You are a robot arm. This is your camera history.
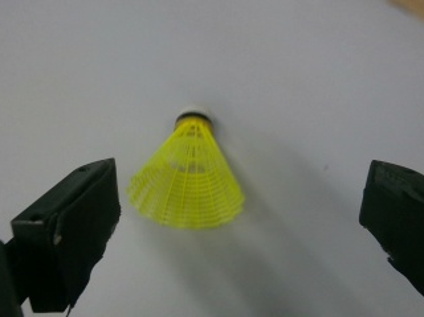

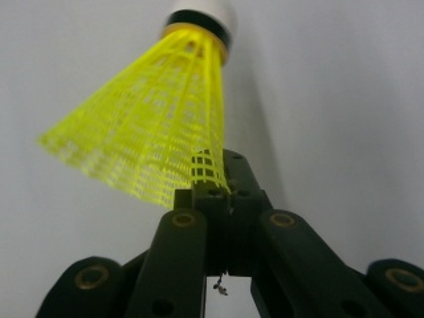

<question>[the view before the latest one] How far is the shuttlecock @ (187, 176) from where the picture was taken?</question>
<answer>19.1 cm</answer>
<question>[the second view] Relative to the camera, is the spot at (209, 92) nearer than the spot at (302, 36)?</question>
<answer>Yes</answer>
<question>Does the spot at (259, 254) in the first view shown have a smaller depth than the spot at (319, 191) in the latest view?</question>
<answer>No</answer>
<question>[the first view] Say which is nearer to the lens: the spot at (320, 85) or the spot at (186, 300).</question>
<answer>The spot at (186, 300)</answer>
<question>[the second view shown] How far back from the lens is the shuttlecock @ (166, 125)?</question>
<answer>8.3 cm</answer>
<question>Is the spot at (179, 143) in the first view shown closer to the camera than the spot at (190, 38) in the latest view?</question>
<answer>No</answer>
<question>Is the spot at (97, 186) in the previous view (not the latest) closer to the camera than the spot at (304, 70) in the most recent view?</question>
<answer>Yes</answer>
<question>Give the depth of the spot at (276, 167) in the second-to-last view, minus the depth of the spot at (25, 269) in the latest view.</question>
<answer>4.2 cm</answer>
